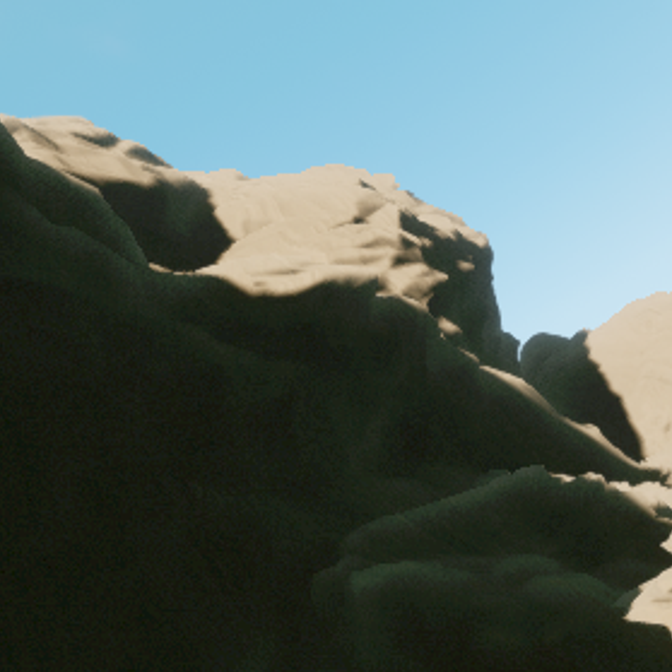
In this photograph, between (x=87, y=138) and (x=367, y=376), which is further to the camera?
(x=87, y=138)

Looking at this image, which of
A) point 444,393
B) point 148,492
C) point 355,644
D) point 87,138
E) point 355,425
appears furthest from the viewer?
point 87,138

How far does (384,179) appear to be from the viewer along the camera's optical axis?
227 ft

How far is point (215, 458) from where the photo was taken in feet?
79.1

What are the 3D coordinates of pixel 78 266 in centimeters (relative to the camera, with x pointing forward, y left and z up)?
(2224, 744, 209)

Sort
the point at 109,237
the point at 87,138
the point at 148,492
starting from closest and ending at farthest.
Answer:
1. the point at 148,492
2. the point at 109,237
3. the point at 87,138

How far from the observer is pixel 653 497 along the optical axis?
27.6m

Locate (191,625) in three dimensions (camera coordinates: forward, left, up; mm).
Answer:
(18054, 3283, -6502)

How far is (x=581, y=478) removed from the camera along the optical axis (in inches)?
1076

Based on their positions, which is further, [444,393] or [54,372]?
[444,393]

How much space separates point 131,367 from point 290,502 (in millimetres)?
6585

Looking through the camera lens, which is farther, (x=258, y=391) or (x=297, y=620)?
(x=258, y=391)

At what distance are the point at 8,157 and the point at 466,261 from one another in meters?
38.5

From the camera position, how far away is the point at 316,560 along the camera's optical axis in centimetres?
2286

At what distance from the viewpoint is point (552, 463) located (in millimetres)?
39523

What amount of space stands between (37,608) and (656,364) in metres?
43.4

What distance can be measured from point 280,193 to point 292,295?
25.0 meters

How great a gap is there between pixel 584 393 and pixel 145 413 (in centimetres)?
3710

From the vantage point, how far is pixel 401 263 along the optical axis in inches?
1899

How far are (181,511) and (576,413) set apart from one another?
3694cm

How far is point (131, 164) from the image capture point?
55676 mm

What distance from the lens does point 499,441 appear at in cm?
3897

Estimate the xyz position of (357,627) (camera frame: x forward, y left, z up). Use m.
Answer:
(18.38, -0.51, -6.69)
